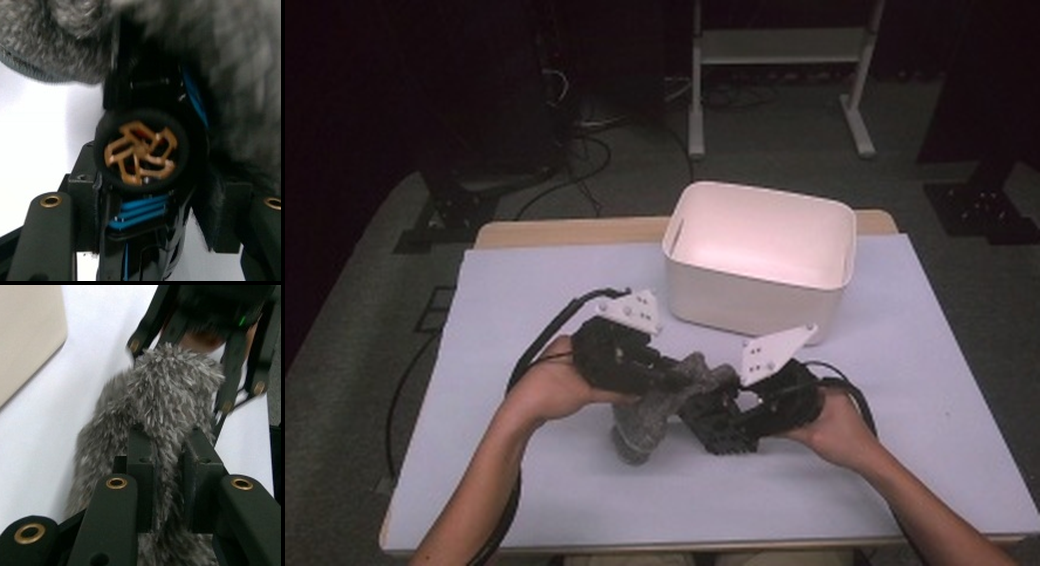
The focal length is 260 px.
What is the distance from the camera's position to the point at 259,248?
0.065 m

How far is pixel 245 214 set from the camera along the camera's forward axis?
7.4 cm

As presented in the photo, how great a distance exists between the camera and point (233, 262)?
16.6 cm

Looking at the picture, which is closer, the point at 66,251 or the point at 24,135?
the point at 66,251

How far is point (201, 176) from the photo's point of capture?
0.082m

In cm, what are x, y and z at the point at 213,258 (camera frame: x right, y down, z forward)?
(4.7, 7.6, 16.6)

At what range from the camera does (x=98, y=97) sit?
240 mm

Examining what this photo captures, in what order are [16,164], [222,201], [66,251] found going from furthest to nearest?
[16,164] > [222,201] > [66,251]

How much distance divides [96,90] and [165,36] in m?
0.183

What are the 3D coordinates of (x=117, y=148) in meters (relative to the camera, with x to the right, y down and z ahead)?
(-0.007, 0.002, 0.073)

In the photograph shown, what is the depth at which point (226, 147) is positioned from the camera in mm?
82

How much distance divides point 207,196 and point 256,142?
0.026 meters

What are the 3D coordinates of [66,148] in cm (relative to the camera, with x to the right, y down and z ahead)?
(-6.2, 0.6, 20.8)

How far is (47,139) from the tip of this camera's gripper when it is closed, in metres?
0.127

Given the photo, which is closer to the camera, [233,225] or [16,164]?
[233,225]

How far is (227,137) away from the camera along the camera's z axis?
80mm

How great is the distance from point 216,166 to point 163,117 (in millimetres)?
24

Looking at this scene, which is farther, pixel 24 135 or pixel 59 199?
pixel 24 135

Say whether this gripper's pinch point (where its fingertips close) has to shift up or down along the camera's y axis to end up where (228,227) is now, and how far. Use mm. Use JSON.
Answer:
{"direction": "down", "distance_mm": 19}

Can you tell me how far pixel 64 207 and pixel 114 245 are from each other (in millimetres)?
22

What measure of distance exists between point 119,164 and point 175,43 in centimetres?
3.7

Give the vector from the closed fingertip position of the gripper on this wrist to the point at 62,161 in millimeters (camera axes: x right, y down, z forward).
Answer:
(-63, 10, 88)

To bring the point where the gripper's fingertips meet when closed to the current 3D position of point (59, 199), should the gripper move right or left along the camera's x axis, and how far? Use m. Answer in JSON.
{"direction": "left", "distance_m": 0.023}

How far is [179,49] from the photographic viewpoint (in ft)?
0.233

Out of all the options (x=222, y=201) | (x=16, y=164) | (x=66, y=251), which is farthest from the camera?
(x=16, y=164)

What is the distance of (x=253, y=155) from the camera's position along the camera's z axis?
7.9 cm

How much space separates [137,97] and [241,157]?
0.037 metres
